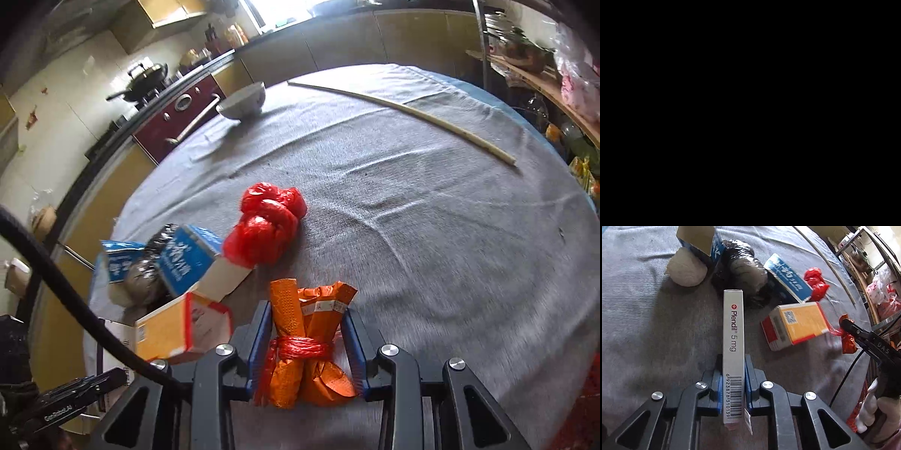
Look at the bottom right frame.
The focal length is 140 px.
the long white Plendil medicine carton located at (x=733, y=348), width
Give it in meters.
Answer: 0.015 m.
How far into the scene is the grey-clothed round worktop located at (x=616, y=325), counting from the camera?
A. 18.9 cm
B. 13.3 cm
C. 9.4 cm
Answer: B.
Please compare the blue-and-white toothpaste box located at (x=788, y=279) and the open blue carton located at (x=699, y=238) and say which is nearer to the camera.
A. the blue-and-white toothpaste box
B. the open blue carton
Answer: B.
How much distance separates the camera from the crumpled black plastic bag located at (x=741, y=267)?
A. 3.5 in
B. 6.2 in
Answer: B.
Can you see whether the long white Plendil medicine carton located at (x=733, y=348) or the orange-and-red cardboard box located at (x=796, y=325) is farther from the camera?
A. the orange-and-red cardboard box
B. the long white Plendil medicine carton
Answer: A.
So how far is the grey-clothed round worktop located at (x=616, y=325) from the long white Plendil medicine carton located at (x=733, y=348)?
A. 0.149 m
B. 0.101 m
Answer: A.
